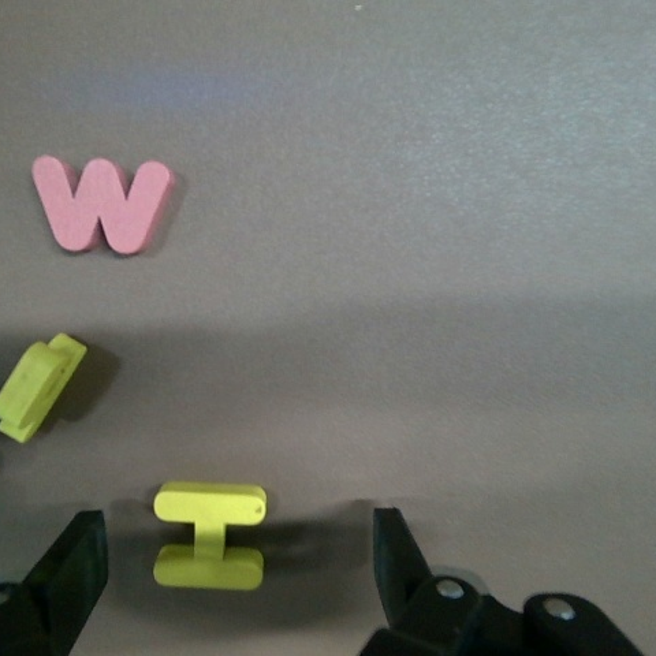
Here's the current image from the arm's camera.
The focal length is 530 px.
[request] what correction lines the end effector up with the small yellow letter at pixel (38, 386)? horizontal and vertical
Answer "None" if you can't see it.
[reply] Left: 4.8cm, then up: 4.9cm
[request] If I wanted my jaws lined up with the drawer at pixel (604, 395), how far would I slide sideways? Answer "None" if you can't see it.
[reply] None
